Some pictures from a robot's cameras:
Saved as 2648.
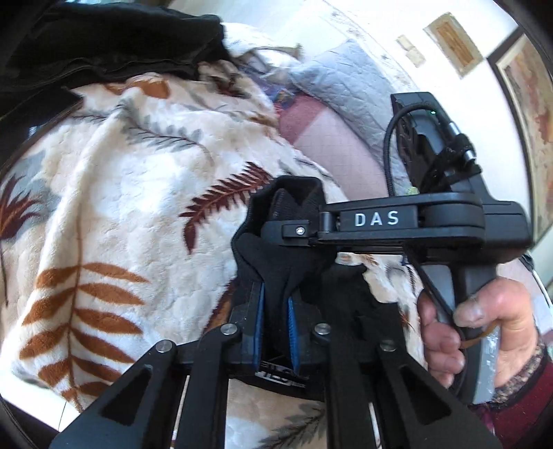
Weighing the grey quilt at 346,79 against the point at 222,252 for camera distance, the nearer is the point at 222,252.
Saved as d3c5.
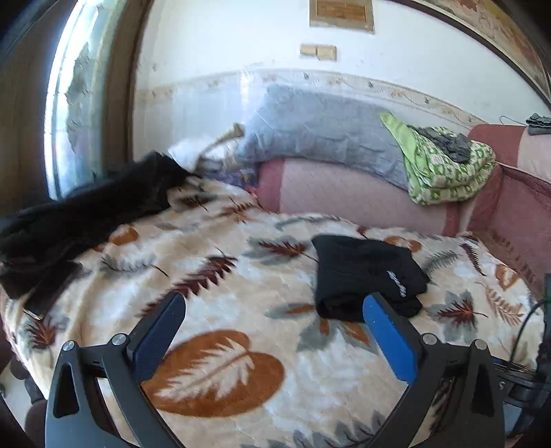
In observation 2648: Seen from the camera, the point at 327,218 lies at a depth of 9.5 cm.
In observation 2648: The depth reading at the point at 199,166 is 21.9 cm.
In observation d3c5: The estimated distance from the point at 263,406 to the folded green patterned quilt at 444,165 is 71.0 cm.
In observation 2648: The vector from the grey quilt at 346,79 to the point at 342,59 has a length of 10.5 cm.
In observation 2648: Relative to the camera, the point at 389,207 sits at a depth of 7.8 cm.
